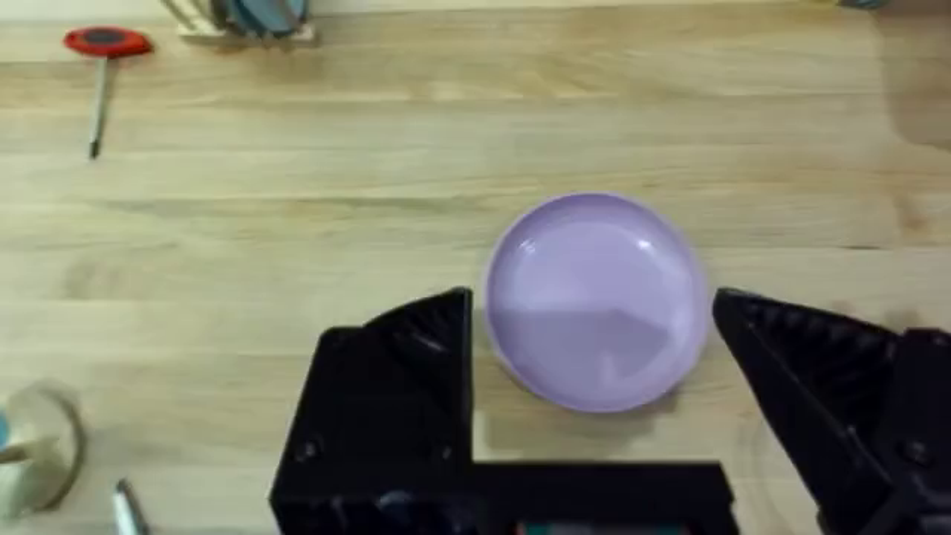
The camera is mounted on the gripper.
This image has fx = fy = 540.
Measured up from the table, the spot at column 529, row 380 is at 2 centimetres.
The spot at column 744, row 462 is 0 centimetres above the table.
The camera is 45 centimetres above the table.
